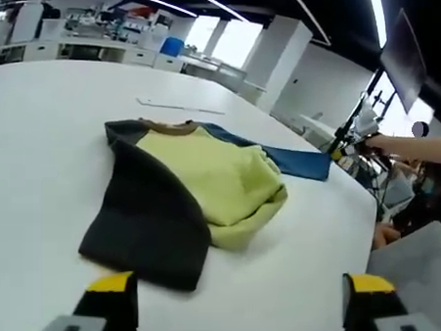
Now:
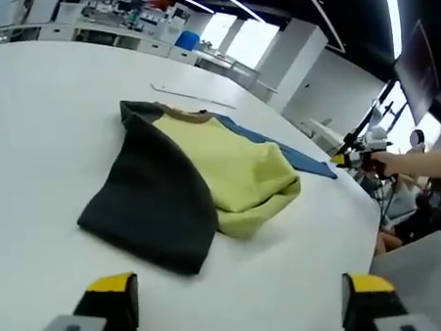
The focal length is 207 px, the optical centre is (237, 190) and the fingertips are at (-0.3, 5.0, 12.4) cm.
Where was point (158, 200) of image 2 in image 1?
[151, 221]
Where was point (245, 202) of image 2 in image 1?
[236, 214]
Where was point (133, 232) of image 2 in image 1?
[130, 256]
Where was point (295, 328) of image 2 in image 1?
out of view
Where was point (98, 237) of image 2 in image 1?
[99, 264]
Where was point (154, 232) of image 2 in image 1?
[151, 253]
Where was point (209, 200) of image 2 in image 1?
[200, 215]
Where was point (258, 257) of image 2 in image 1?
[254, 267]
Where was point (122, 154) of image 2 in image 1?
[113, 178]
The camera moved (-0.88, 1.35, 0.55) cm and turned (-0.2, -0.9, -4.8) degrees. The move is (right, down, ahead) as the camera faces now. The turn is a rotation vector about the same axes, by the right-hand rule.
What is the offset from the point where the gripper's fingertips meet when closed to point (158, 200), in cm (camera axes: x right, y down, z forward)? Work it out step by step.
Match in image 1: (151, 221)
Lens distortion: too large to triangulate
Depth ≈ 18.4 cm
Right of the camera ≈ -7.4 cm
Down from the camera ≈ 0.9 cm
Offset = (right, down, depth) − fingertips = (-7.4, 0.9, 18.4) − (-0.3, 5.0, 12.4) = (-7.1, -4.1, 6.0) cm
Between the fingers? no
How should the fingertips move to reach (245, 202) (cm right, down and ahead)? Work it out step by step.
Match in image 1: (236, 214)
Lens distortion: small
Without the rotation = (236, 214) rotated by (0.2, 0.9, 4.8) degrees = (237, 213)
Disparity in y = 213 − 202 = 11 px
Pixels from centre = 213 − 190 = 23 px
Depth = (focal length × move down − pixels from centre × move ahead) / disparity = (207 × 1.35 − 23 × 0.55) / 11 = (279.45 − 12.65) / 11 = 266.8 / 11 = 24.3 cm
Right of the camera = (x − centre x) × depth / focal length = (245 − 237) × 24.3 / 207 = 0.9 cm
Down from the camera = (y − centre y) × depth / focal length = (202 − 190) × 24.3 / 207 = 1.4 cm
Offset = (right, down, depth) − fingertips = (0.9, 1.4, 24.3) − (-0.3, 5.0, 12.4) = (1.2, -3.6, 11.9) cm
Between the fingers? no
